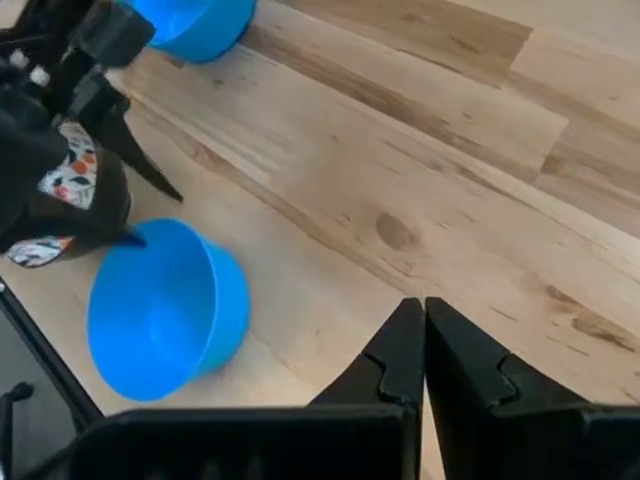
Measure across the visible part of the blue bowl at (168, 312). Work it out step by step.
Physical size ≈ 12.1 cm
Edge pixels: (89, 345), (236, 264)
Apparent size = √((236 - 89)² + (345 - 264)²) = 168 px
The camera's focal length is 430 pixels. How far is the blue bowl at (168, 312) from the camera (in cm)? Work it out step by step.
Depth = focal length · physical size / apparent size = 430 · 12.1 / 168 = 31.0 cm
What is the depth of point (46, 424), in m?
1.614
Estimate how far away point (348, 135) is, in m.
0.307
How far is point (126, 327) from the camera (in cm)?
32.6
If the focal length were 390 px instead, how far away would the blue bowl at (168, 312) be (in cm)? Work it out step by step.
Depth = focal length · physical size / apparent size = 390 · 12.1 / 168 = 28.1 cm
